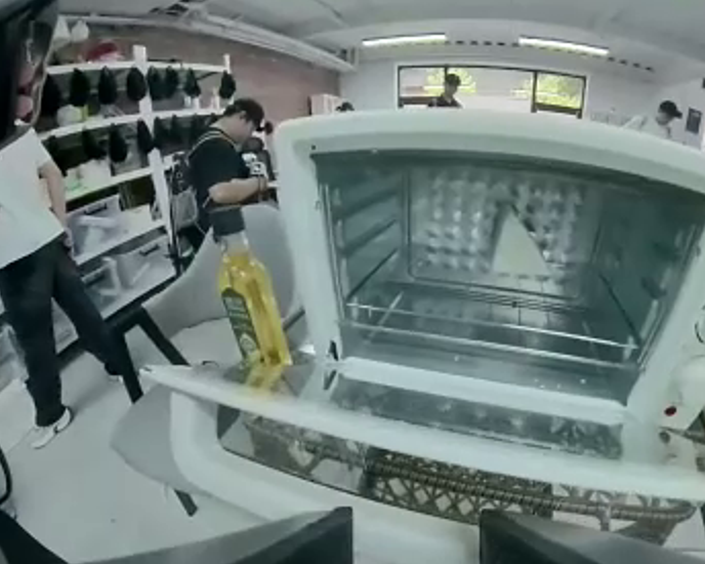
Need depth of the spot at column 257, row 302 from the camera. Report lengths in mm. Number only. 352
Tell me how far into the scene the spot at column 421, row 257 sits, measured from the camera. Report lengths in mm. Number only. 524
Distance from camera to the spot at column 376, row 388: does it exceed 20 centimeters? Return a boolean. True
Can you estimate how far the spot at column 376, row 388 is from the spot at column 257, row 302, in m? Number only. 0.16
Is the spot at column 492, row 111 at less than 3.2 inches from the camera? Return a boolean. False
